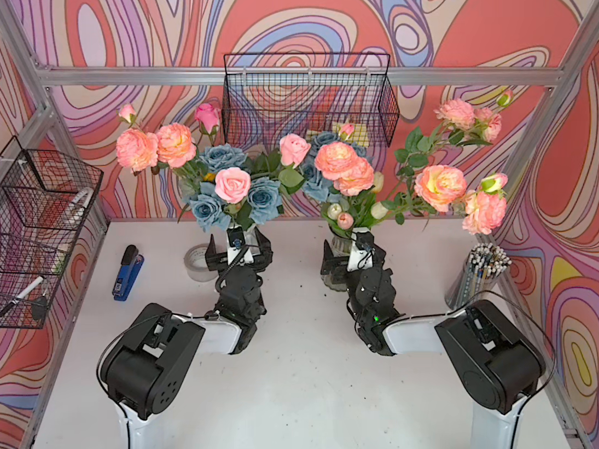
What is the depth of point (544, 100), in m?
0.97
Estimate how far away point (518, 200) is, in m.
1.12
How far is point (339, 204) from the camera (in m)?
0.84
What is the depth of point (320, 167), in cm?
74.0
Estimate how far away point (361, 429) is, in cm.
84.6
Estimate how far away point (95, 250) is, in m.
1.20
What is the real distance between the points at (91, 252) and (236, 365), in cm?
59.4
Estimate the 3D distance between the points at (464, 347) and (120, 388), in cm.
46.2
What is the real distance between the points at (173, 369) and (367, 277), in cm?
39.9
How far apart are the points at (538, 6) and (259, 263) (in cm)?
78.9
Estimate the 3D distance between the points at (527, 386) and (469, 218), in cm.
24.6
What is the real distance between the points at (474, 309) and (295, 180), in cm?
37.5
